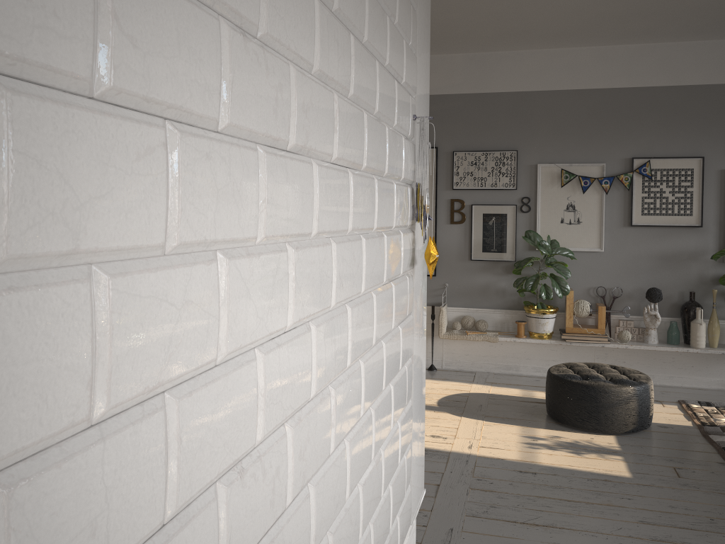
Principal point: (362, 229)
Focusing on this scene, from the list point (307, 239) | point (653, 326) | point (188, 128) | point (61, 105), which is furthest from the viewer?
point (653, 326)

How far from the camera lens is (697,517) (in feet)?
10.1

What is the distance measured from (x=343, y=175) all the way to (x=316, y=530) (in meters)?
0.56

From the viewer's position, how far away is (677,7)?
14.9 ft

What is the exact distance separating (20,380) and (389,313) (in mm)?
1079

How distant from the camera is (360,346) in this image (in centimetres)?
118

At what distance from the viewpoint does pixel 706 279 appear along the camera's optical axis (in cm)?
543

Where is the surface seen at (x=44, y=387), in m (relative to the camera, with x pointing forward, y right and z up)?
(0.40, -0.20, -0.10)

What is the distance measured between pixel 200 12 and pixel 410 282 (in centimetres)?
121

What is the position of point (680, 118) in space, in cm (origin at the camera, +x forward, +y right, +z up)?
(545, 277, 96)

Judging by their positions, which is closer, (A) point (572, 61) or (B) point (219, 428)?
(B) point (219, 428)

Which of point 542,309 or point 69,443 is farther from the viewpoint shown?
point 542,309

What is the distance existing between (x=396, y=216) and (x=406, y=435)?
60 centimetres

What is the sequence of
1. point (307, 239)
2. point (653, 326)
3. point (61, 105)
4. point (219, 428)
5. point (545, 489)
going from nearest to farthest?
point (61, 105)
point (219, 428)
point (307, 239)
point (545, 489)
point (653, 326)

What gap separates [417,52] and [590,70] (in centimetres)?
443

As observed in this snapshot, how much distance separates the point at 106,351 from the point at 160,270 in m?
0.09

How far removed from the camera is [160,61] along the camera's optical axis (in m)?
0.52

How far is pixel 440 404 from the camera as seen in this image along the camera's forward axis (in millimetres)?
4886

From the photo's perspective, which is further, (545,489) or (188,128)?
(545,489)

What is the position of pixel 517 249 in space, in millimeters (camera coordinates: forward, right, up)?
(5826, 1439, -191)

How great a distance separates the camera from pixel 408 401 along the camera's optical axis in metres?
1.74

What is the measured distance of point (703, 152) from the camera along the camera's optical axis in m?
5.41

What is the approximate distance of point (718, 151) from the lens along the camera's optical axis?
5383 millimetres
